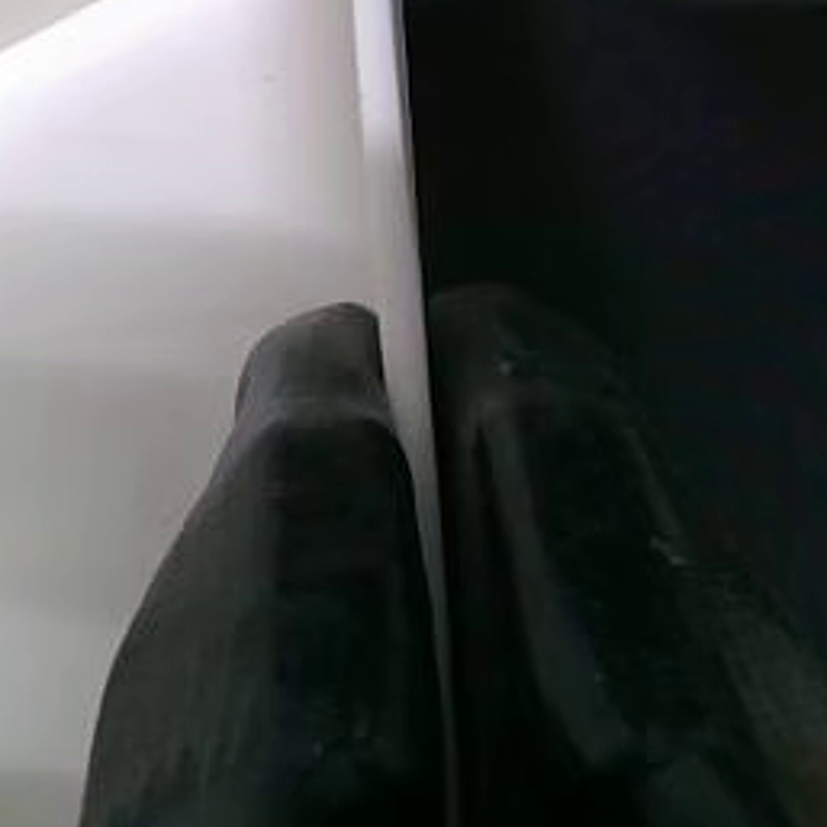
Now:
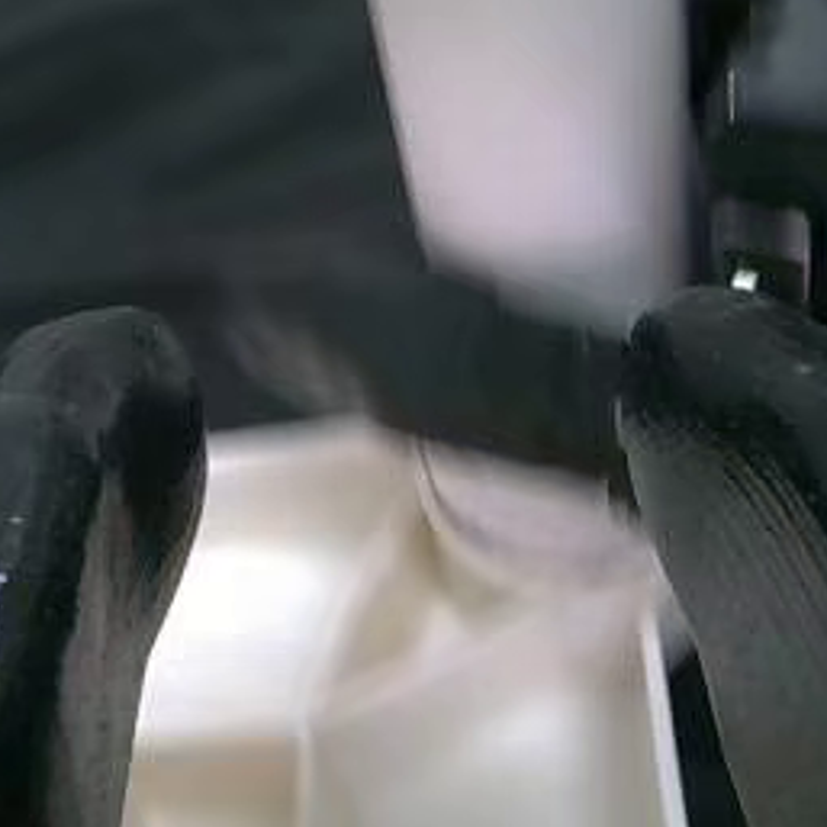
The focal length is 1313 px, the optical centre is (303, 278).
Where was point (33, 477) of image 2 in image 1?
on the gripper
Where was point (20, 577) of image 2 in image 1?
on the gripper
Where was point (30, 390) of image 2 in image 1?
on the gripper
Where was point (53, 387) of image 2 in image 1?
on the gripper
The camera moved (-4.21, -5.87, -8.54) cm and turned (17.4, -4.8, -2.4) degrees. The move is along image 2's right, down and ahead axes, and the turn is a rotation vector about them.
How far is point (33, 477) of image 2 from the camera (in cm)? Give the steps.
In image 1: it moves with the camera, so can't triangulate
Estimated depth ≈ 7.1 cm
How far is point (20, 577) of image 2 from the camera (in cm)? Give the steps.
In image 1: it moves with the camera, so can't triangulate
Estimated depth ≈ 6.5 cm
